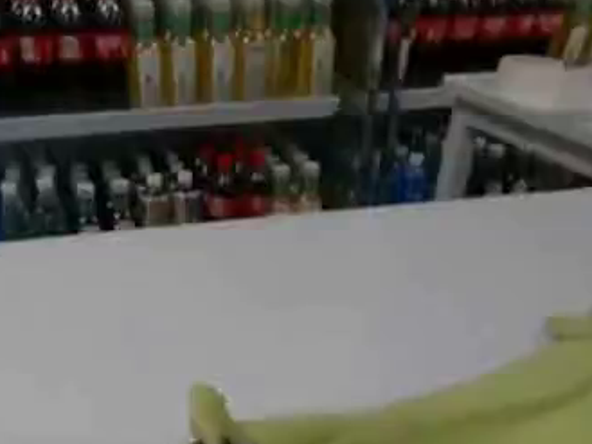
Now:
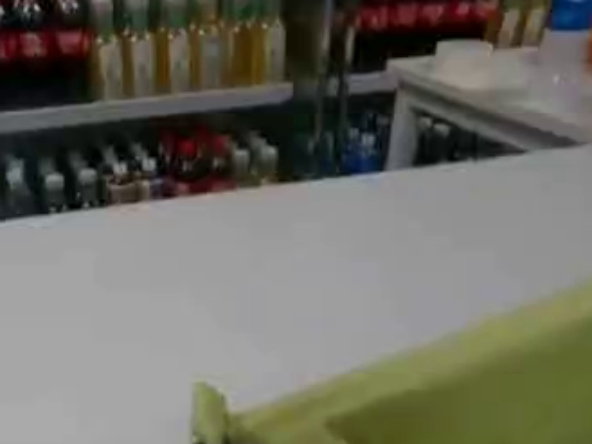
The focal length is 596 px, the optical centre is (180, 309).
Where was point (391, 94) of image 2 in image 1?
[446, 111]
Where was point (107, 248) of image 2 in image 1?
[137, 278]
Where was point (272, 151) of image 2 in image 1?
[314, 167]
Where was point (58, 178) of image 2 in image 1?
[89, 187]
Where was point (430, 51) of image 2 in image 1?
[492, 67]
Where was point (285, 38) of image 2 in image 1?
[334, 49]
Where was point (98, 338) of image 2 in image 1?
[123, 392]
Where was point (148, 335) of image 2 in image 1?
[182, 390]
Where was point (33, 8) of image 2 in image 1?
[71, 9]
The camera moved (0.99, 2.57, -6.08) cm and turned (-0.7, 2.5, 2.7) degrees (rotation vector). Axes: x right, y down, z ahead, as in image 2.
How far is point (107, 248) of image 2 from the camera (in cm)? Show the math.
Match in image 1: (137, 278)
Lens distortion: small
Corrected for the turn = (137, 278) rotated by (0.7, -2.5, -2.7) degrees = (109, 273)
Disparity in y = 273 − 248 = 25 px
Pixels from centre = 273 − 309 = -36 px
Depth = (focal length × move down − pixels from centre × move ahead) / disparity = (596 × 2.57 − (-36) × (-6.08)) / 25 = (1531.72 − 218.88) / 25 = 1312.84 / 25 = 52.5 cm
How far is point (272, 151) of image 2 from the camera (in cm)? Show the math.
Match in image 1: (314, 167)
Lens distortion: small
Corrected for the turn = (314, 167) rotated by (0.7, -2.5, -2.7) degrees = (280, 155)
Disparity in x = 280 − 272 = 8 px, too small to triangulate
Depth ≈ 138.8 cm
